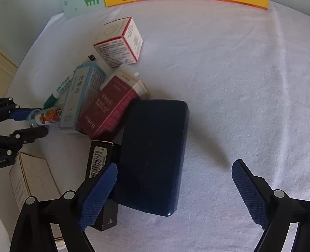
Prompt: Can you tell how far the dark blue case at 152,156 is from the camera in cm?
Response: 11.8 centimeters

Prompt: depth from camera for the black carton at 98,159
[cm]
Response: 12.4 centimeters

Prompt: Point 293,176 is how far from the camera in cm?
Response: 9.8 centimeters

Prompt: Is point 219,63 less than 8 centimeters away from where the picture was taken? True or false?
Response: False

Prompt: In this picture, how far from the camera is point 100,192 in cm?
Response: 8.8 centimeters

Prompt: Depth reading at point 137,86 in cm?
Response: 13.3 centimeters

